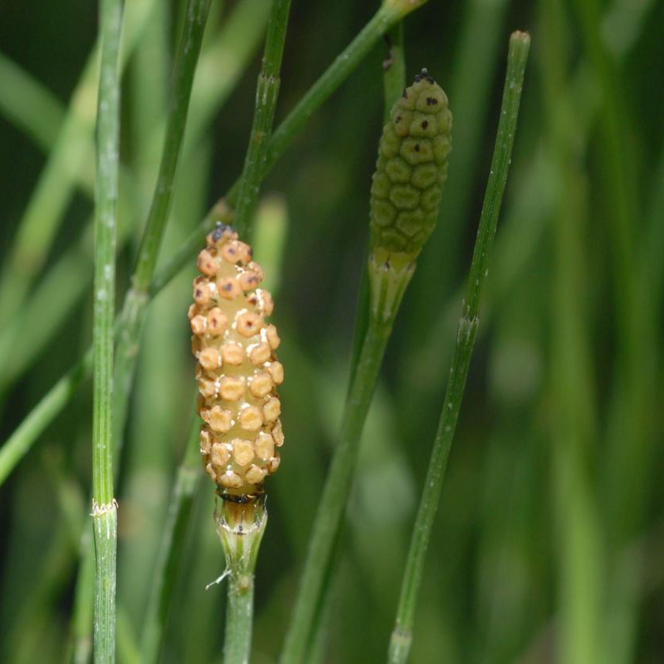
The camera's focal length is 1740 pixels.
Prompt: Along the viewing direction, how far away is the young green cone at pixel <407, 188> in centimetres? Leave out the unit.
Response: 12.3

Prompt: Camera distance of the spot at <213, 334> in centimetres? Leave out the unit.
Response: 11.5

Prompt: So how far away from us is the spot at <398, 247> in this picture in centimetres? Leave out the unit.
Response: 12.9

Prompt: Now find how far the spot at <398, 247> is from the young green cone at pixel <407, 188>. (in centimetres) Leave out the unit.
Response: 0.7

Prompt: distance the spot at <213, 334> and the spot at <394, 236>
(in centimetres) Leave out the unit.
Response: 1.9

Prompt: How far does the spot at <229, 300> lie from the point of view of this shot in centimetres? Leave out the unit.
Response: 11.4

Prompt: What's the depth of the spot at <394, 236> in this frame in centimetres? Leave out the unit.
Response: 12.8

